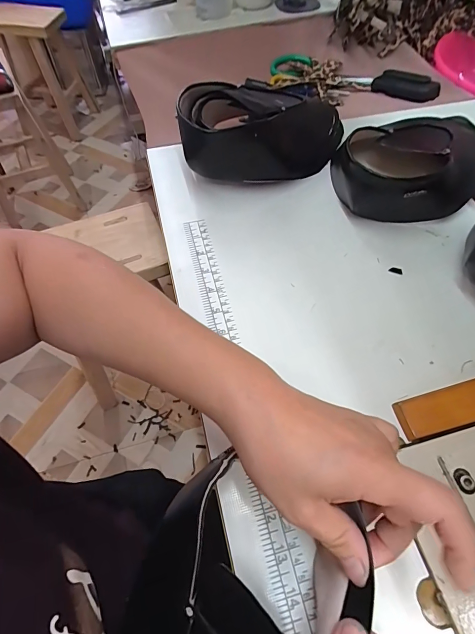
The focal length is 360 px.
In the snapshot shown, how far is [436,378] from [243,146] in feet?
0.976

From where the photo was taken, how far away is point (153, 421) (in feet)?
3.462

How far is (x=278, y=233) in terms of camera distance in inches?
15.68

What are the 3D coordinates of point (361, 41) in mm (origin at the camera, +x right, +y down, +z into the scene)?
(229, -511, 669)

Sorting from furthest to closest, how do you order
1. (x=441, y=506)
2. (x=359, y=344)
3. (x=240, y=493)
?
(x=359, y=344)
(x=240, y=493)
(x=441, y=506)

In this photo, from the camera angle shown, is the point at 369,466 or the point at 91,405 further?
the point at 91,405

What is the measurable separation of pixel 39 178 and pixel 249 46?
3.268ft

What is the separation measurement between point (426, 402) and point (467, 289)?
0.143 meters

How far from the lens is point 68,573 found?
0.619 feet

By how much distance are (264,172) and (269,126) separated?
0.055 m

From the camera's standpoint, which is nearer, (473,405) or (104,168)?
(473,405)

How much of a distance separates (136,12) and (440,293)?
800 millimetres

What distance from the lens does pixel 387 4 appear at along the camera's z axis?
2.068 ft

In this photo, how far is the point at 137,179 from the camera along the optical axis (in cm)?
154.4

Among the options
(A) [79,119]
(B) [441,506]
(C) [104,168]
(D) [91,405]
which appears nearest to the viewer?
(B) [441,506]

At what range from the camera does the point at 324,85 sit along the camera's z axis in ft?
2.069

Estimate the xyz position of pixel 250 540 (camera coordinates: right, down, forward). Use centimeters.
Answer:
(0.9, 15.8, 25.5)

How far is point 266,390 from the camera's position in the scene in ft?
0.686

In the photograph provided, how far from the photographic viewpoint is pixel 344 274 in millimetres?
376

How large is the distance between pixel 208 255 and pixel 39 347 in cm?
96.2

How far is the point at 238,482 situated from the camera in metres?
0.267

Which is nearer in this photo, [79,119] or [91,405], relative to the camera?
[91,405]

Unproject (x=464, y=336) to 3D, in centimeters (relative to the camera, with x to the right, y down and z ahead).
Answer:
(21.4, 1.8, 34.0)
